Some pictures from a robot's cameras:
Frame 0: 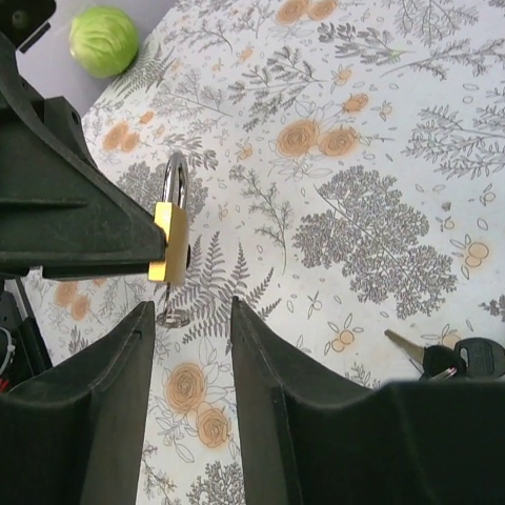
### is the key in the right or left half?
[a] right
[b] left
[a] right

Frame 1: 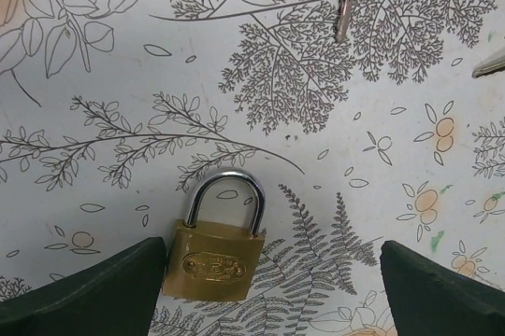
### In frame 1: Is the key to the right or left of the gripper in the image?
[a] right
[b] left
[a] right

